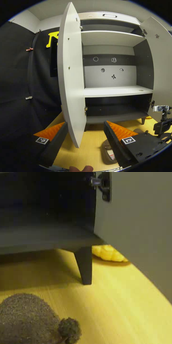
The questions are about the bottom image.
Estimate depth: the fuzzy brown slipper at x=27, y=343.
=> 11.0 centimeters
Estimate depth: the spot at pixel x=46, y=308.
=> 16.3 centimeters
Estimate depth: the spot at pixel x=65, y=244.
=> 29.8 centimeters
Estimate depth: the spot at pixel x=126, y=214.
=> 24.5 centimeters
